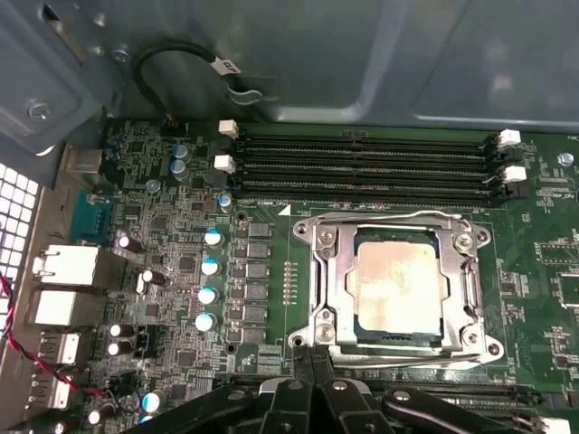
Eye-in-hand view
Give me the depth of the spot at pixel (198,215). Give it in cm. Number only.

19.1

What's the depth to the cpu near (398,287)? Give it in cm. Number only.

17.2

Tell me how far into the scene the motherboard near (271,271) sits, measured from the camera. Give it in cm. Number only.

18.2

Camera-to-spot at pixel (476,79) range? Give it in cm. Number only.

16.6

How far would I have to move to get from the cpu near (398,287) to the motherboard near (271,271) in a straight line? Give it in cm. Number only.

6.2

How much is the distance from the spot at pixel (476,79) to the spot at pixel (198,215)? Give it in cm. Number only.

15.2

